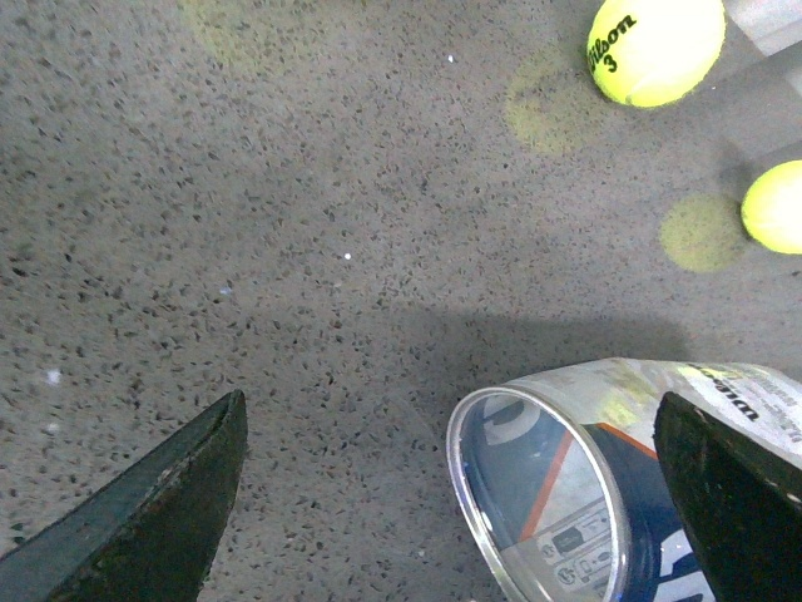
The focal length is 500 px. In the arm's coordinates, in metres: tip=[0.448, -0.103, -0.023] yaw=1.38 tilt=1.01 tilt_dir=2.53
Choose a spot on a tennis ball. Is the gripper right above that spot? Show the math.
Tennis ball: pixel (653, 49)
Going straight down, the gripper lands at: (297, 441)
Gap right in the image ≈ 0.149 m
Gap up in the image ≈ 0.202 m
Image right, in the arm's axes = (cos(yaw), sin(yaw)) = (cos(1.38), sin(1.38)) = (0.190, 0.982)
Image up, in the arm's axes = (-sin(yaw), cos(yaw)) = (-0.982, 0.190)
Move = gap right × image right + gap up × image up = 0.149 × (0.190, 0.982) + 0.202 × (-0.982, 0.190) = (-0.170, 0.185) m
Target = tip + move = (0.448, -0.103) + (-0.170, 0.185) = (0.278, 0.082) m
Length of the move = √((-0.170)² + 0.185²) = 0.251 m
Lined up (within 0.02 m)? 0.251 ≥ 0.02, so no
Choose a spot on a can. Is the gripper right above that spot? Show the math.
Can: pixel (524, 501)
Going straight down, the gripper lands at: (297, 441)
Gap right in the image ≈ 0.089 m
Gap up in the image ≈ -0.016 m
Image right, in the arm's axes = (cos(yaw), sin(yaw)) = (cos(1.38), sin(1.38)) = (0.190, 0.982)
Image up, in the arm's axes = (-sin(yaw), cos(yaw)) = (-0.982, 0.190)
Move = gap right × image right + gap up × image up = 0.089 × (0.190, 0.982) + (-0.016) × (-0.982, 0.190) = (0.033, 0.084) m
Target = tip + move = (0.448, -0.103) + (0.033, 0.084) = (0.481, -0.019) m
Length of the move = √(0.033² + 0.084²) = 0.090 m
Lined up (within 0.02 m)? 0.090 ≥ 0.02, so no
